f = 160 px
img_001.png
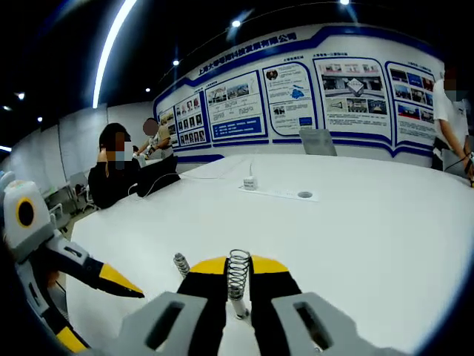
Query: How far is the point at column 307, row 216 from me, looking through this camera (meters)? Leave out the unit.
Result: 0.31
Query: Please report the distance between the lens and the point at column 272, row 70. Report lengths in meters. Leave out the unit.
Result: 1.77
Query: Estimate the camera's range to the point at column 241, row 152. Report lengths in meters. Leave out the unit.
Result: 2.68
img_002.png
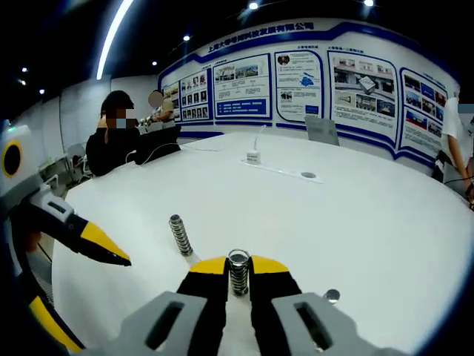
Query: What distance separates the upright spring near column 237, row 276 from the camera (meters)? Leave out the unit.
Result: 0.11
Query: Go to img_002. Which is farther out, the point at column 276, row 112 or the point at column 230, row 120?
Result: point at column 230, row 120
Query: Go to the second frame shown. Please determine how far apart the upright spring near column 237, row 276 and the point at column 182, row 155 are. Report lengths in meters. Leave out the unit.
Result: 0.58
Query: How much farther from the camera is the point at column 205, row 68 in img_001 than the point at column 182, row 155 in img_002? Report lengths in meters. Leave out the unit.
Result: 1.77
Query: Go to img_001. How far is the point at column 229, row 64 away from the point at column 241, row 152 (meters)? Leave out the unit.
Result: 1.61
